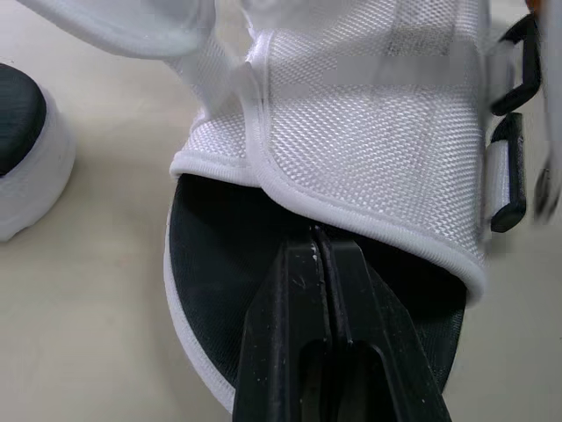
camera depth of pixel (90, 278) = 11.7 centimetres.
range to pixel (38, 174) = 12.1 centimetres.
Euclidean pixel (90, 278)–pixel (38, 174) = 4.2 centimetres.
camera-to-pixel (342, 149) distance = 9.4 centimetres.
